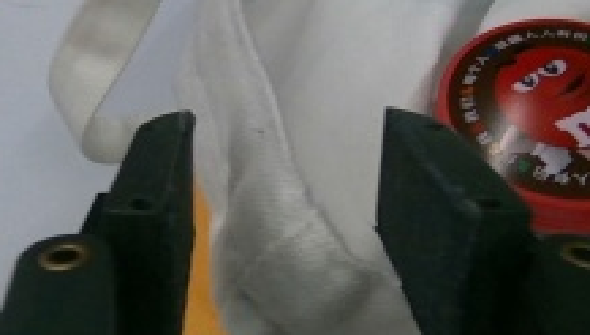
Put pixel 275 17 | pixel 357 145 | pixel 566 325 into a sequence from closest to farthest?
1. pixel 566 325
2. pixel 357 145
3. pixel 275 17

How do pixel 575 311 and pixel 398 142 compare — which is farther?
pixel 398 142

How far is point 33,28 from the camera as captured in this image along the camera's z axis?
1.044 feet

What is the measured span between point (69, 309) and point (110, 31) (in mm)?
172

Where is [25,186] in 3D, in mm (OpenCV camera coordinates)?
(-126, 9, 264)

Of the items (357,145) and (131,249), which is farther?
(357,145)

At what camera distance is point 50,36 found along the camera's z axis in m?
0.31

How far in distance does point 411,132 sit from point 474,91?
84 mm

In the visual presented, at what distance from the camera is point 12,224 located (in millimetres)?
254

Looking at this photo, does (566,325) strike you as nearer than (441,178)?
Yes

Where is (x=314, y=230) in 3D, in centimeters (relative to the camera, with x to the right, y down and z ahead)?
(0.3, 1.0, 9.8)

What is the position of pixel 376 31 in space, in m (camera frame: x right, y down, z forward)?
(0.029, -0.049, 0.215)

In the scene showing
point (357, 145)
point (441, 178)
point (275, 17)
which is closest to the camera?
point (441, 178)

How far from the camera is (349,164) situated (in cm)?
19.6

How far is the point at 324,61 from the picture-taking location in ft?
0.70

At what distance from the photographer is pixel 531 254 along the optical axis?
0.07m

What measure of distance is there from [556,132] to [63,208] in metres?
0.20

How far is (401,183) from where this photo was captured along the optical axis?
9.7 cm

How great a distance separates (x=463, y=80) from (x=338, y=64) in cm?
5.0

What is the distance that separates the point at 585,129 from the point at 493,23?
0.07m

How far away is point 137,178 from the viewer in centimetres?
8.2

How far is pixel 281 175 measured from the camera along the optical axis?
102mm

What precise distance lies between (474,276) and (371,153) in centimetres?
12.1
